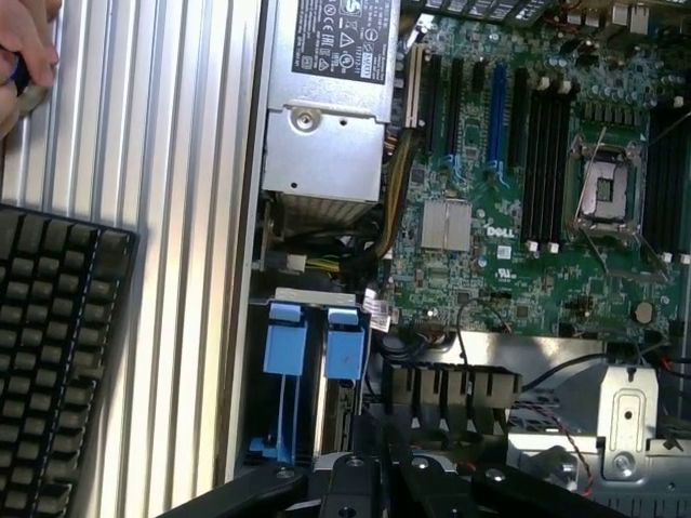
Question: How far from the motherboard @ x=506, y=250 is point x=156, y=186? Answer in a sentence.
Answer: The distance is about 31.9 cm.

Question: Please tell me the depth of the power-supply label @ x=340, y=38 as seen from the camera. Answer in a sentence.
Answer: It's roughly 22.6 cm from the lens.

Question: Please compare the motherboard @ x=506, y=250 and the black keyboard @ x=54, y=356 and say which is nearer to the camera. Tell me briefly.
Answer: The black keyboard.

